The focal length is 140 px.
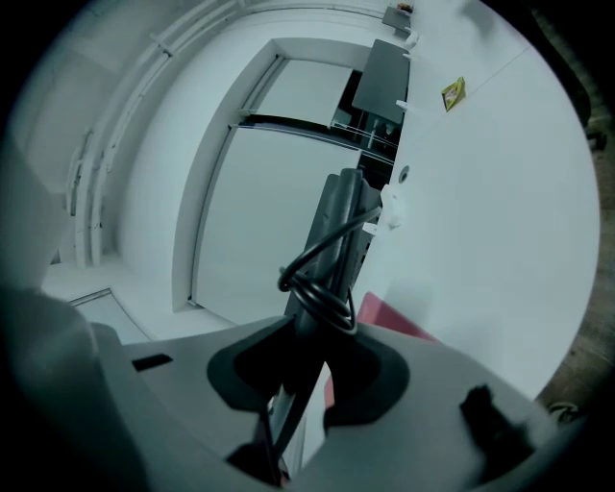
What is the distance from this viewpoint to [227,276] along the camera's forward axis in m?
0.830

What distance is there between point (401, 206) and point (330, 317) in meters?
0.447

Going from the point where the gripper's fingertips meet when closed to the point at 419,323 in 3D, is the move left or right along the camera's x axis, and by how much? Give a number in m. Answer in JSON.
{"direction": "right", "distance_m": 0.203}

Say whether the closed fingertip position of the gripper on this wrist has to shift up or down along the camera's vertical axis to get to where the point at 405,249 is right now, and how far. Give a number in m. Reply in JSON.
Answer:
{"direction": "up", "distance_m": 0.046}

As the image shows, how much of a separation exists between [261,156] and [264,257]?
1.910 feet

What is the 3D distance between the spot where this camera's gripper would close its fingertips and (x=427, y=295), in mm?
246

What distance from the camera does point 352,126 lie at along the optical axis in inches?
29.46

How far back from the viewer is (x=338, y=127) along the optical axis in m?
0.732

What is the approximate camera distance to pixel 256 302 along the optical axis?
0.831 meters

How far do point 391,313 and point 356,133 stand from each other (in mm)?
952

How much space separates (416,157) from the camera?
1.154 feet

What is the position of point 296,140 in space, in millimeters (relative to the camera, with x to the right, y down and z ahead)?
(-78, -596, 711)

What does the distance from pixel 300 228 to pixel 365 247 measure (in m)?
0.353

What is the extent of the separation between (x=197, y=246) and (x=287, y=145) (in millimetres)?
853

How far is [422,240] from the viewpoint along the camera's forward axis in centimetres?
27.2

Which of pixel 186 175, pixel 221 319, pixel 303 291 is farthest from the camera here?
pixel 221 319

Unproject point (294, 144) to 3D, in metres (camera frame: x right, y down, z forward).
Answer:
(-0.088, -0.571, 0.714)

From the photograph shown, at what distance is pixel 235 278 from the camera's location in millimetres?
825

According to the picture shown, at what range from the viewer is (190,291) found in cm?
88.8

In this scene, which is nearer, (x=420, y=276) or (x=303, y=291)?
(x=303, y=291)

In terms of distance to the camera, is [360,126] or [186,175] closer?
[186,175]

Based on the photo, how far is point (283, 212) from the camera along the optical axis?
759 millimetres

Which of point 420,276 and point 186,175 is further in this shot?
point 186,175

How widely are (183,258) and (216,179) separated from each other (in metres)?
0.558

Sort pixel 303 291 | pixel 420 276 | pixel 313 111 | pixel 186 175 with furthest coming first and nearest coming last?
1. pixel 313 111
2. pixel 186 175
3. pixel 420 276
4. pixel 303 291

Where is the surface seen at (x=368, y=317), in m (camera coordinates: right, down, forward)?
(0.170, 0.208, 0.385)

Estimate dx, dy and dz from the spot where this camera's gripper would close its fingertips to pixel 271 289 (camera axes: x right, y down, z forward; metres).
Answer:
(-0.219, 0.198, 0.706)
